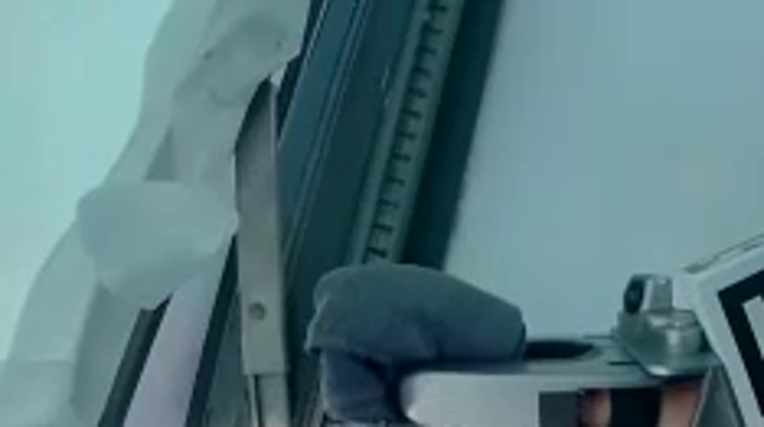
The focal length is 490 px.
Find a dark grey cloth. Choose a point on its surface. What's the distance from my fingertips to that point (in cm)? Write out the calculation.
Where the fingertips would meet: at (451, 414), depth ≈ 11.0 cm
Dark grey cloth: at (386, 321), depth ≈ 19.6 cm
Forward = object depth − fingertip depth = 19.6 − 11.0 = 8.6 cm
Right of the fingertips ≈ -2.0 cm
Down from the fingertips ≈ 0.1 cm
Total distance = √(forward² + right² + down²) = √(8.6² + (-2.0)² + 0.1²) = 8.8 cm
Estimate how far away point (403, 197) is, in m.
0.30
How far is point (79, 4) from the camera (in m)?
0.21
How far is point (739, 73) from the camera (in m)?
0.34
